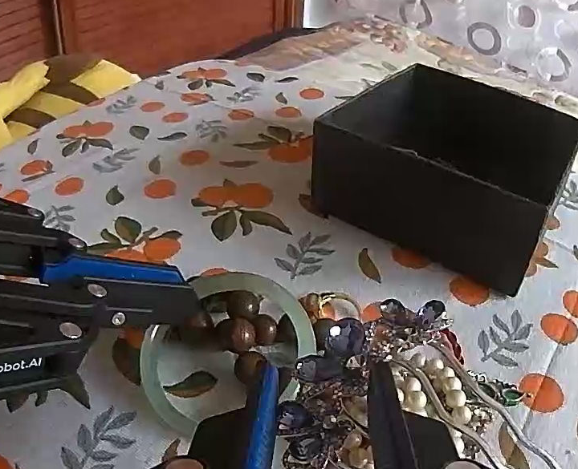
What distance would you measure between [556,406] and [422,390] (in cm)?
6.6

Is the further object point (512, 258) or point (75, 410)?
point (512, 258)

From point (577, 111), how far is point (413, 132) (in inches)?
40.94

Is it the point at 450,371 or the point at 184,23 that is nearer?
the point at 450,371

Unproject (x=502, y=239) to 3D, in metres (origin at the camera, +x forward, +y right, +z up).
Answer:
(0.214, 0.098, -0.002)

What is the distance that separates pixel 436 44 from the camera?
4.402ft

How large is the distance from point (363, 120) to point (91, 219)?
17.3 centimetres

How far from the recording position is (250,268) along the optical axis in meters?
0.248

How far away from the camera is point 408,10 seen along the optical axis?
6.689 feet

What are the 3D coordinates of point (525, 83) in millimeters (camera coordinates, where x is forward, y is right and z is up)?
(1223, 651, 429)

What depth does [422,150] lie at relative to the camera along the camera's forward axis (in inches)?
13.52

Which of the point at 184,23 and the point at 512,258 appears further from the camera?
the point at 184,23

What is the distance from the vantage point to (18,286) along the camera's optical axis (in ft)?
0.443

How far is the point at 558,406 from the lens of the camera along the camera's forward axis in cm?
17.9

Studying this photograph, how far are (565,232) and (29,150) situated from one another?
39.0 cm

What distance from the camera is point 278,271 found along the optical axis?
0.245 m

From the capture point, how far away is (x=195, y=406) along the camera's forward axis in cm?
18.5
